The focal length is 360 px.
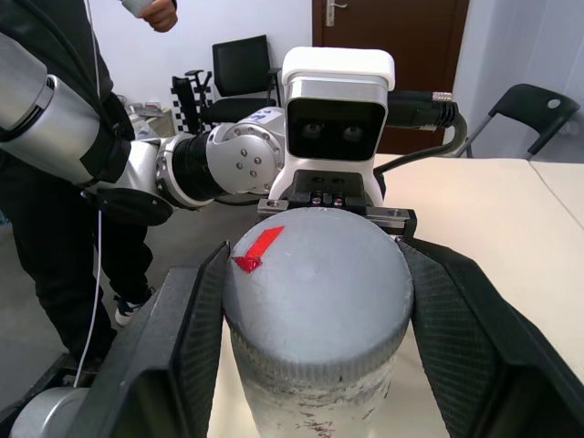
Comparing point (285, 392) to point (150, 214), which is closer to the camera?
point (285, 392)

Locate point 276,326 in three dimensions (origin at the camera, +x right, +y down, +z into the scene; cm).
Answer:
(-0.2, 2.4, 8.1)

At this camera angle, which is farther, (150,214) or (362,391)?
(150,214)

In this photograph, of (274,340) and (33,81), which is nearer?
(274,340)

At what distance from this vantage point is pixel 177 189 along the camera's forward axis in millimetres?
312

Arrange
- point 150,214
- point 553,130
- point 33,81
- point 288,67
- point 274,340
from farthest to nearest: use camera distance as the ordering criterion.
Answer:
point 553,130
point 150,214
point 33,81
point 288,67
point 274,340

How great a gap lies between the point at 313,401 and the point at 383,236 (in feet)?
0.149

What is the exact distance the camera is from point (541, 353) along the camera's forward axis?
0.058 m

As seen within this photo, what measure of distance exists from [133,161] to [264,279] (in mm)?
262

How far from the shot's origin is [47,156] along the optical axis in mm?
263

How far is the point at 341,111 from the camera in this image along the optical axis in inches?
5.78

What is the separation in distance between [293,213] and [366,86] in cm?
6.8

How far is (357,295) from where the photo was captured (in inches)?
3.35

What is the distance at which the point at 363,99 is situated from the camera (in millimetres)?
141

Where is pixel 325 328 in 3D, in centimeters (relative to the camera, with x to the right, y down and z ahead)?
(0.9, 2.4, 8.0)

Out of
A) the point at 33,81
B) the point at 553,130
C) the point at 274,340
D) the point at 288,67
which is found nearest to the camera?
the point at 274,340

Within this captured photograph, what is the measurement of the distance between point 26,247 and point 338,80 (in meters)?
0.935

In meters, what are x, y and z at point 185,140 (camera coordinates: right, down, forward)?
(-0.087, -0.066, 0.310)

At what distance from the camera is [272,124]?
0.278 metres

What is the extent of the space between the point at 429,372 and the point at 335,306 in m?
0.028

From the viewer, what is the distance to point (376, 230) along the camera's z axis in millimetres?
100

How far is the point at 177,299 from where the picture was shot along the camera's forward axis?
0.069 meters

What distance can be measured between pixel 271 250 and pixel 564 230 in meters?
0.474
